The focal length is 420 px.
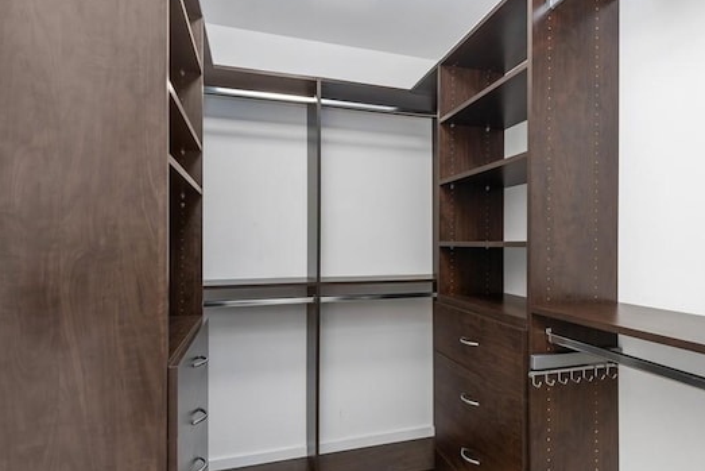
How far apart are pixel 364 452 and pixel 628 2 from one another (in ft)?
8.26

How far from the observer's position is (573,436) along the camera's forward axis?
1.36 meters

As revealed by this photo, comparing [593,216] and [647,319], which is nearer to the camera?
[647,319]

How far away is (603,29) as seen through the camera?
1.44m

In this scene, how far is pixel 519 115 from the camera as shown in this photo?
1918 mm

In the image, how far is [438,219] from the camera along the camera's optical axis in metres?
2.03

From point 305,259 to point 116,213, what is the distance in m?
1.51

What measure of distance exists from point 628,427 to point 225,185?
216 cm

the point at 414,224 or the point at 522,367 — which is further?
the point at 414,224

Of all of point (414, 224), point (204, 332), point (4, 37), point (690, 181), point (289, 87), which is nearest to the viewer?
point (4, 37)

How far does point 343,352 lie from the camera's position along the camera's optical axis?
255 cm

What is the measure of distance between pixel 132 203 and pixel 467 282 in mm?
1550

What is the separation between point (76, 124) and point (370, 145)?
177 cm

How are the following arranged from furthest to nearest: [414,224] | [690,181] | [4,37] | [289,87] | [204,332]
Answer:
[414,224] > [289,87] > [204,332] > [690,181] > [4,37]

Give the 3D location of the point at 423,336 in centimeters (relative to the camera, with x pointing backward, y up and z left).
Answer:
(-268, -66, -47)

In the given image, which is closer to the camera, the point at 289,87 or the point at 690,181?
the point at 690,181

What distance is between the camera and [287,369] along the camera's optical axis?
247cm

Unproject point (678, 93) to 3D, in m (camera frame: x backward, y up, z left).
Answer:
(-1.24, 0.43, -1.00)

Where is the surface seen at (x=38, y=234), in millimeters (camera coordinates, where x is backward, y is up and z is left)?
(-1016, 2, 738)

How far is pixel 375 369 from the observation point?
260 cm

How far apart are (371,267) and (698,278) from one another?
169cm

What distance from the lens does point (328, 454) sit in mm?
2471

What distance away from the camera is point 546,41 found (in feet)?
4.50
